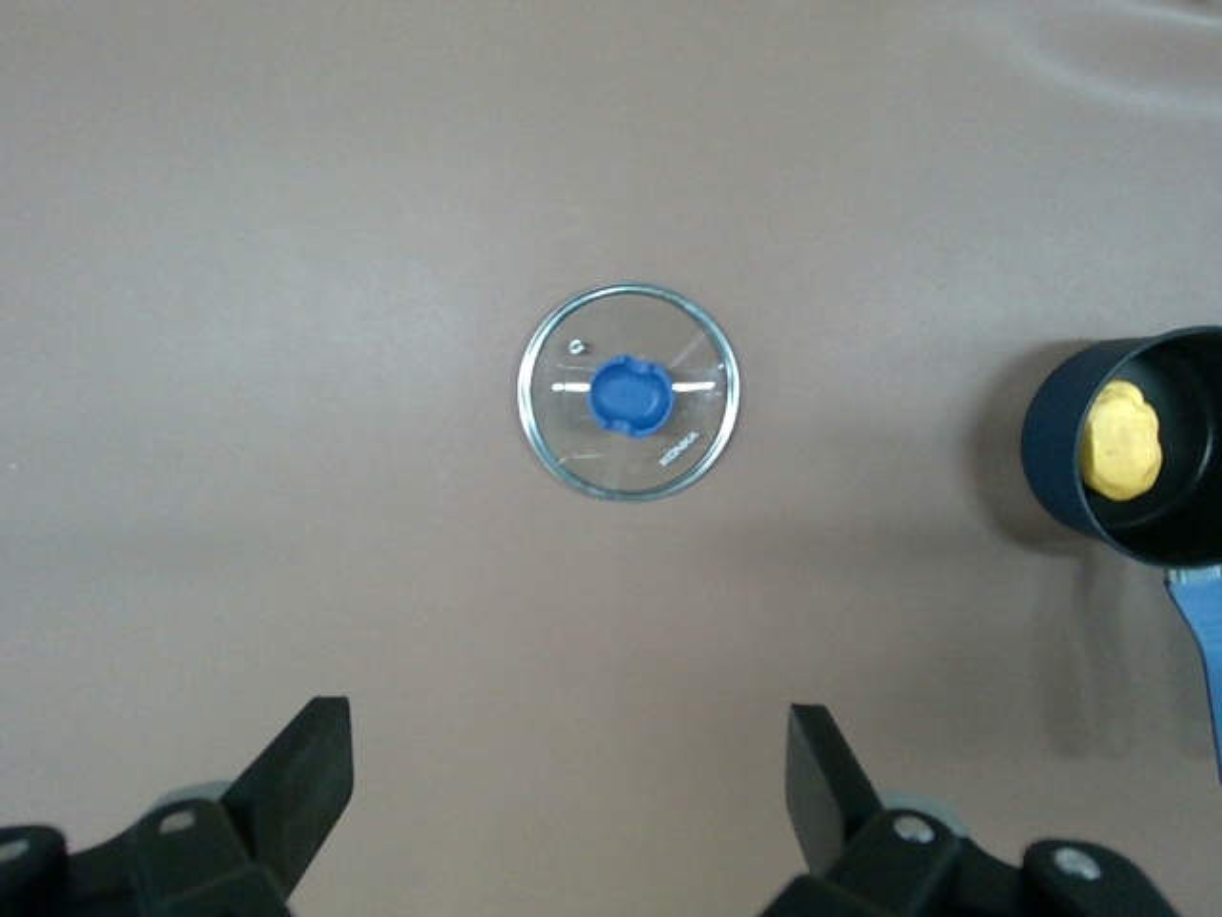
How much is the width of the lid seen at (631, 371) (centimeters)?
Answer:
Probably around 17.4 cm.
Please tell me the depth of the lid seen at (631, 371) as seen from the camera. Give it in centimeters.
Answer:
The camera is 54.1 cm from the lid seen at (631, 371).
